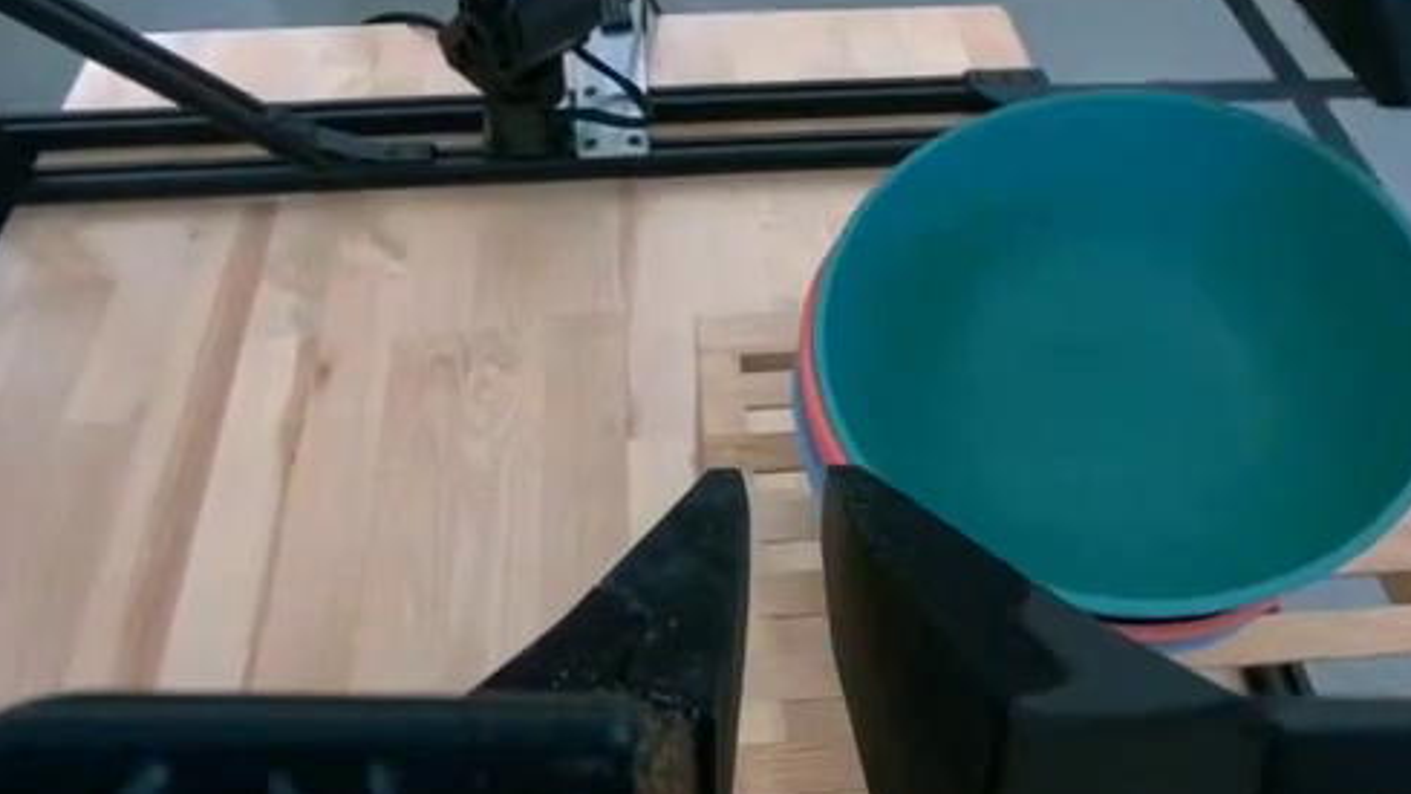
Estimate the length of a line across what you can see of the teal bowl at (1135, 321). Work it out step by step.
True size ≈ 14.6 cm
Edges: (891, 177), (1406, 507)
Size in the image = √((1406 - 891)² + (507 - 177)²) = 612 px
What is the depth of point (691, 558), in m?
0.079
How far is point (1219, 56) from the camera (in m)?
2.084
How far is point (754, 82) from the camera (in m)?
0.691
